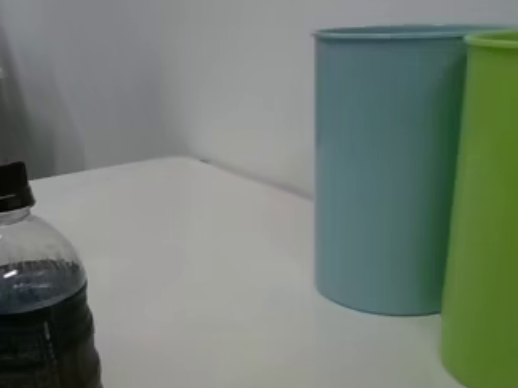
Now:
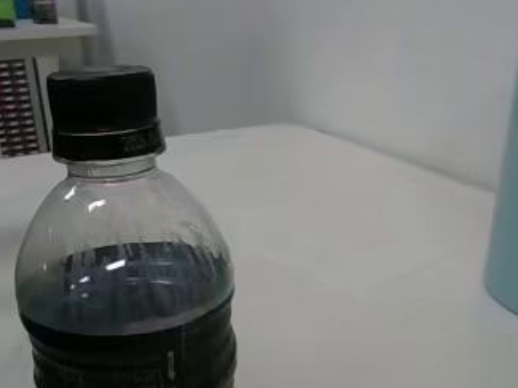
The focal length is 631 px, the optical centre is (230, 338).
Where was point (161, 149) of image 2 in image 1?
[33, 203]
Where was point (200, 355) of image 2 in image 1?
[64, 324]
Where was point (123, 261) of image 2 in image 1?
[14, 271]
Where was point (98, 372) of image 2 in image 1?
[2, 337]
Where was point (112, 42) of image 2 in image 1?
[18, 82]
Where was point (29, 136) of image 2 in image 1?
out of view
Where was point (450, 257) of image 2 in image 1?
[292, 262]
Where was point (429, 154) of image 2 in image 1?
[289, 179]
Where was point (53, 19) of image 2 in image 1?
out of view
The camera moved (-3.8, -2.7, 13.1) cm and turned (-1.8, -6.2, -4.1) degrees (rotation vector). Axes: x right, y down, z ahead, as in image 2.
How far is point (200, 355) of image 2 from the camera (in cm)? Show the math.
Same point in image 1: (64, 324)
Lens distortion: small
Without the rotation = (64, 324) rotated by (1.8, 6.2, 4.1) degrees = (137, 295)
Shift in x = 137 − 200 = -63 px
Pixels from centre = 137 − 230 = -93 px
Depth = (focal length × move right − pixels from centre × move ahead) ÷ shift = (631 × (-3.8) − (-93) × 13.1) ÷ (-63) = (-2397.8 − (-1218.3)) ÷ (-63) = -1179.5 ÷ (-63) = 18.7 cm
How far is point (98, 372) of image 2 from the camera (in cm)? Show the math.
Same point in image 1: (2, 337)
Lens distortion: small
Without the rotation = (2, 337) rotated by (1.8, 6.2, 4.1) degrees = (78, 304)
Shift in y = 304 − 372 = -68 px
Pixels from centre = 304 − 338 = -34 px
Depth = (focal length × move down − pixels from centre × move ahead) ÷ shift = (631 × (-2.7) − (-34) × 13.1) ÷ (-68) = (-1703.7 − (-445.4)) ÷ (-68) = -1258.3 ÷ (-68) = 18.5 cm
